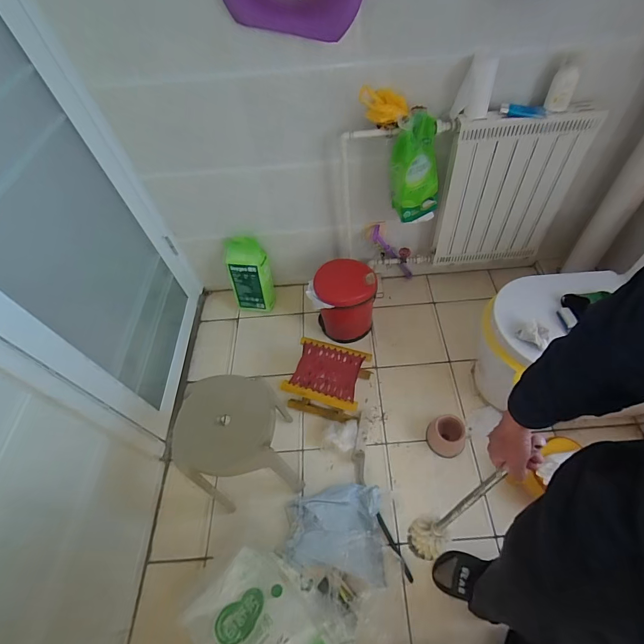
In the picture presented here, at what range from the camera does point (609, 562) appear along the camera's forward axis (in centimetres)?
32.9

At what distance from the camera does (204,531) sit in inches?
47.55

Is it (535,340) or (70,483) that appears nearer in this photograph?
(535,340)

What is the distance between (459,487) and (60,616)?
3.730 ft

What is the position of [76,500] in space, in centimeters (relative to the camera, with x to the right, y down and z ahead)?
(-68.7, 49.7, 110.1)

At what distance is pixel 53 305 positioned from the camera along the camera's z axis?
4.163 feet

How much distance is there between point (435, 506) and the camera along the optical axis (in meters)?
1.18

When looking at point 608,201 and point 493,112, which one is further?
point 608,201

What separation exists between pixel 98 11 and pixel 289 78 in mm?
475

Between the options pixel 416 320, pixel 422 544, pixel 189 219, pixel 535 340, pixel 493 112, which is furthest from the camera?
pixel 416 320

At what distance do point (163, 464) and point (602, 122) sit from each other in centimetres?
184.0

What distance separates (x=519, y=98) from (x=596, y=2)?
0.27 meters

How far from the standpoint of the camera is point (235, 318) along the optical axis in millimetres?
1652

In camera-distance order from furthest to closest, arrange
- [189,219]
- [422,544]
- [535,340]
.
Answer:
[189,219] → [535,340] → [422,544]

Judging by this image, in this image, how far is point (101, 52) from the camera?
93.6 cm

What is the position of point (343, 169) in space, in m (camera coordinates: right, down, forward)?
(0.079, -0.533, 1.222)

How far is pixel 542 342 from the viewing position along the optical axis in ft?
3.12

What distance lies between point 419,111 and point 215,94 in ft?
2.03

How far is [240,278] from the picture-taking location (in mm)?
1501

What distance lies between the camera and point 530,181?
1220mm

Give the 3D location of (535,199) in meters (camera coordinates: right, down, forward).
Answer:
(0.811, -0.467, 1.290)

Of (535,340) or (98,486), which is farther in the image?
(98,486)

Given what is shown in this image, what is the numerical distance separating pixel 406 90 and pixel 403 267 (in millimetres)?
784
